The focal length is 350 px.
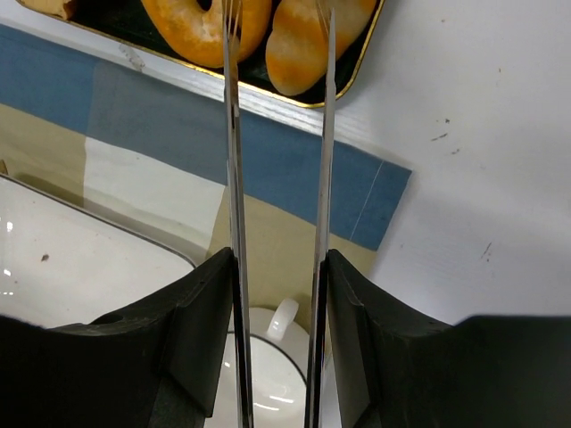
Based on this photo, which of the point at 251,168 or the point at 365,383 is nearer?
the point at 365,383

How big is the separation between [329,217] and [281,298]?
81mm

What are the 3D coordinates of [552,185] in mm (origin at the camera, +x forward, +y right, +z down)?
(224, 168, -17)

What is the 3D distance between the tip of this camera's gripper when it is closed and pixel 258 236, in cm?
13.5

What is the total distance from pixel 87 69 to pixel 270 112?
167 mm

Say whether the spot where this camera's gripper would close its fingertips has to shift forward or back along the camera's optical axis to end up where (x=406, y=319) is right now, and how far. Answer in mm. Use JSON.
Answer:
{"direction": "back", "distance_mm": 74}

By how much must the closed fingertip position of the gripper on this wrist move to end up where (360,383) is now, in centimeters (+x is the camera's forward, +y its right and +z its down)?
(-8.0, 1.9, 1.5)

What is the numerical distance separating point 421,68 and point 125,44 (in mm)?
237

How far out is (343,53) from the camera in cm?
23.0

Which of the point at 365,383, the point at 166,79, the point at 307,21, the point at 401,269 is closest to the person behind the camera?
the point at 365,383

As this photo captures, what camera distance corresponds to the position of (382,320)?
7.4cm

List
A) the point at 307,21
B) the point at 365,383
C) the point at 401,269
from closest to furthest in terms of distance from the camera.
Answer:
the point at 365,383 < the point at 307,21 < the point at 401,269

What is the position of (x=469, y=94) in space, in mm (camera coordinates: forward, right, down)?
(228, 116, -77)

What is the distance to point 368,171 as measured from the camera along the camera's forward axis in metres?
0.241

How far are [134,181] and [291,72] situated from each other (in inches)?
6.80

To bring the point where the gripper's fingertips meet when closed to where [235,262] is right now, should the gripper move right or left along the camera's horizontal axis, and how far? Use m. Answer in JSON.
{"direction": "left", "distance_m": 0.018}

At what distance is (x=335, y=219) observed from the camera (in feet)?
0.846

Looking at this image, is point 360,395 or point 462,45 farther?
point 462,45

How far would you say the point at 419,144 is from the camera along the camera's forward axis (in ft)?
0.796

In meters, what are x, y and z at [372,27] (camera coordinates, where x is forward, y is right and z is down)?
(0.223, 0.051, -0.118)

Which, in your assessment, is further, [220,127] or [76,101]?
[76,101]

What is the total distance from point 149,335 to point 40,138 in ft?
1.141

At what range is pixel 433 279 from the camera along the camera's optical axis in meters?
0.255

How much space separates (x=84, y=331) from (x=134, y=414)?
1.8 centimetres

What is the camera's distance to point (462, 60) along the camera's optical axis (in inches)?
8.90

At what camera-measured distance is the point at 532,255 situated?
0.768ft

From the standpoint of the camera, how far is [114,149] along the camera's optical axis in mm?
305
